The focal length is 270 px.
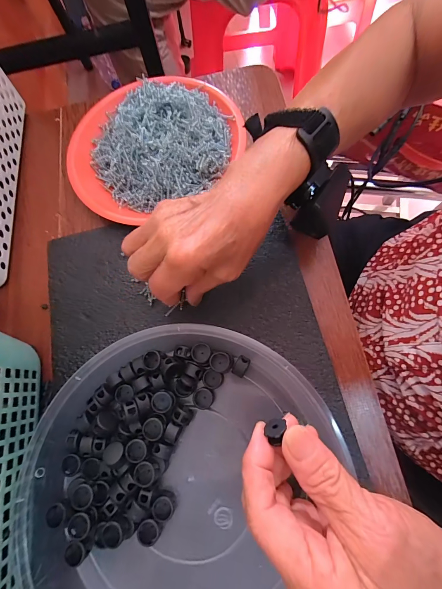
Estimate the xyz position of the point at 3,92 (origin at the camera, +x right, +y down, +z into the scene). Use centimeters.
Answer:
(-25.5, -23.8, 32.1)

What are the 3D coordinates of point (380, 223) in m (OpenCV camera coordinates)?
(0.246, -0.110, 0.425)

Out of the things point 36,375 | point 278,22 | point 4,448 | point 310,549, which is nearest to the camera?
point 310,549

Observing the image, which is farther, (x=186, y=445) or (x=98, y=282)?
(x=98, y=282)

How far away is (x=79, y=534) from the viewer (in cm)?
20.6

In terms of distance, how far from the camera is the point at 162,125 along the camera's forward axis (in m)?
0.29

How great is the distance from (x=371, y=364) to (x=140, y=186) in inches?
12.32

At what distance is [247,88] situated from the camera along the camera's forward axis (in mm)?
349

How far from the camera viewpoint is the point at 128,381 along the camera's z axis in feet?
0.77

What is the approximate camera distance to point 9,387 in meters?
0.21

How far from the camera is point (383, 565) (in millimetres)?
113

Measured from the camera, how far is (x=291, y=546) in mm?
123

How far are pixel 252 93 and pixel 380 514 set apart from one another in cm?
41.8

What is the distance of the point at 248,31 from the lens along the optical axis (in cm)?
88.0

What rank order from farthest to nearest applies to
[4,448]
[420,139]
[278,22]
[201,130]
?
[278,22], [420,139], [201,130], [4,448]

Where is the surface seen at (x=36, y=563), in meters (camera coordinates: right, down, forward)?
(-0.143, 0.209, 0.214)

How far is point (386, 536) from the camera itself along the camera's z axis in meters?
0.12

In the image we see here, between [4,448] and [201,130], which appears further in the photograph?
[201,130]

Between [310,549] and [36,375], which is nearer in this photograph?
[310,549]

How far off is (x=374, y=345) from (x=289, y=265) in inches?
5.21

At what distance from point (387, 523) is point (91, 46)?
64.9cm

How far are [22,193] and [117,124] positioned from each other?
146mm
